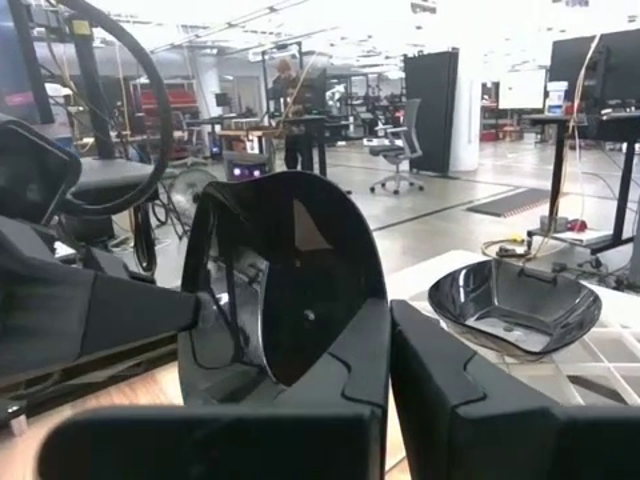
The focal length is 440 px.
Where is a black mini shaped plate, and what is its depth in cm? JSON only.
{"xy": [523, 311], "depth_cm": 25.2}
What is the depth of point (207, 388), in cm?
14.1
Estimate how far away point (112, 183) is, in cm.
96.0
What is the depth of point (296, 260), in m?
0.145
